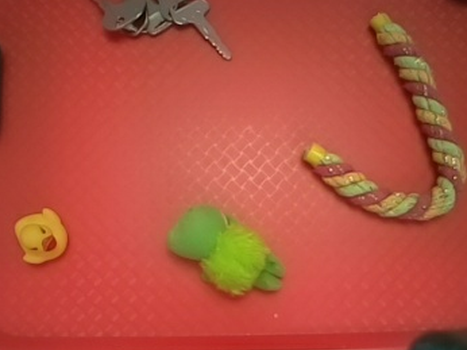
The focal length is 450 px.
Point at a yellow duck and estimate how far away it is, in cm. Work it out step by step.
Pixel: (45, 238)
Edges: (33, 214), (50, 259)
Size in the image = sqrt((50 - 33)**2 + (259 - 214)**2) = 48 px
Real size ~ 3.1 cm
Depth = focal length * real size / size in the image = 450 * 3.1 / 48 = 29.1 cm
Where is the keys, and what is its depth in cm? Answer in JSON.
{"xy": [153, 7], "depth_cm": 29.2}
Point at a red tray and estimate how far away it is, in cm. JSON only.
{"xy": [236, 316], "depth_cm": 28.2}
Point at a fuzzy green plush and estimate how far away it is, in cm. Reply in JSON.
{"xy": [223, 249], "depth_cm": 26.5}
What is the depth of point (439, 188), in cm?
28.5
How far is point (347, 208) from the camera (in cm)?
29.0
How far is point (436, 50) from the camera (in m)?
0.301
